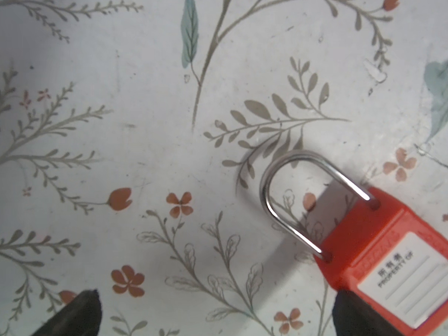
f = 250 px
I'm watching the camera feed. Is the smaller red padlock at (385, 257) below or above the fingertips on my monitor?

The smaller red padlock at (385, 257) appears above the fingertips in the picture.

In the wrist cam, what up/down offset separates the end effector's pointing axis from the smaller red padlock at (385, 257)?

Estimate: 17 mm up.

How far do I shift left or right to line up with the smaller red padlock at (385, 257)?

Looks like 63 mm right.

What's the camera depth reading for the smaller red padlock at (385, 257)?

Roughly 92 mm.

